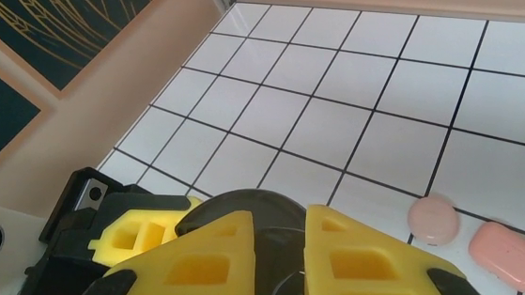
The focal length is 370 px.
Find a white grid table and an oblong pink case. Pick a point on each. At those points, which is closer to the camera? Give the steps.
White grid table: pixel (366, 85), depth ≈ 54.4 cm
Oblong pink case: pixel (508, 255), depth ≈ 33.3 cm
Compare the depths: 33.3 < 54.4
Closer: oblong pink case
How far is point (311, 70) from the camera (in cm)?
60.6
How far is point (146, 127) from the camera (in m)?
0.66
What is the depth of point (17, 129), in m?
0.59
